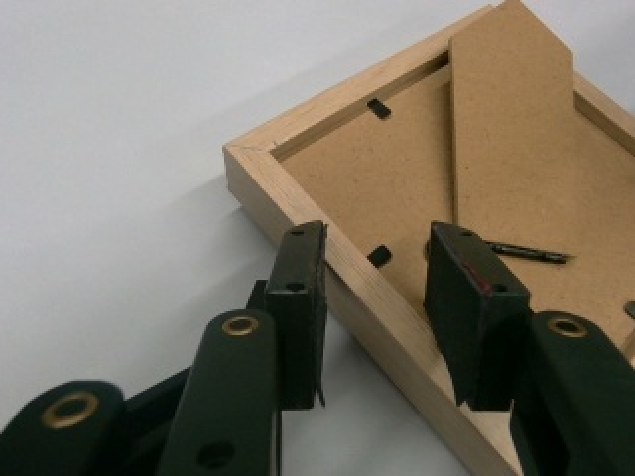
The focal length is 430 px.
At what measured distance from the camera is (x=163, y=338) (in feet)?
0.397

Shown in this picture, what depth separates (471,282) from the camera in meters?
0.069

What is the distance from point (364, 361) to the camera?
0.124m

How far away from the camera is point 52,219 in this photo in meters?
0.134

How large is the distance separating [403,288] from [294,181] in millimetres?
37

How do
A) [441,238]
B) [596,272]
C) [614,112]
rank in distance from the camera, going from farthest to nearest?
1. [614,112]
2. [596,272]
3. [441,238]

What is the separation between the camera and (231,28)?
184 mm

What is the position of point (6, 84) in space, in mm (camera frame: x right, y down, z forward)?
(-110, -55, 155)

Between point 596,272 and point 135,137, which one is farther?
point 135,137

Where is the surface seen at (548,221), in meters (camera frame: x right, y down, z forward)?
(0.061, -0.004, 0.111)

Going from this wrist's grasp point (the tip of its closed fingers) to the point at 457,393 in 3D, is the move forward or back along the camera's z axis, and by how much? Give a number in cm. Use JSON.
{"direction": "back", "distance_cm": 3.5}

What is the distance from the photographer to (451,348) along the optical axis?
0.258 ft

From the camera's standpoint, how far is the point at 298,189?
10.5 cm

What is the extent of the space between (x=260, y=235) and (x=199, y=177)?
3.0 cm

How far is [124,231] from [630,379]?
0.428 ft

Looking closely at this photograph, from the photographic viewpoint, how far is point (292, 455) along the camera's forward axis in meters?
0.111

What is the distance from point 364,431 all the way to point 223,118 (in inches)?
4.60

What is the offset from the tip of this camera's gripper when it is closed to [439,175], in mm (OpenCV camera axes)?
(19, -24, 6)

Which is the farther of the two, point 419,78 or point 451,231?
point 419,78

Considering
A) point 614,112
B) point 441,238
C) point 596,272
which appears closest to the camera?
point 441,238

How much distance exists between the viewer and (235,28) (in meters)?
0.184

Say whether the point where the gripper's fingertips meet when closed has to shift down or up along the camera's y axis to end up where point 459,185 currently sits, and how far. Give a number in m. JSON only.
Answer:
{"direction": "up", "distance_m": 0.020}

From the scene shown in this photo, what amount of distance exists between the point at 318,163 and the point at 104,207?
7.2 centimetres

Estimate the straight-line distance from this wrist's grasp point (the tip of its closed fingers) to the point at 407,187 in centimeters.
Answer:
2.2

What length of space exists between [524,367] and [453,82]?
8.6 cm

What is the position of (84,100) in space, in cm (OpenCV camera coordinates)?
(-8.4, -5.0, 15.6)

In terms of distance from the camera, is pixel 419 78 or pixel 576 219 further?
pixel 419 78
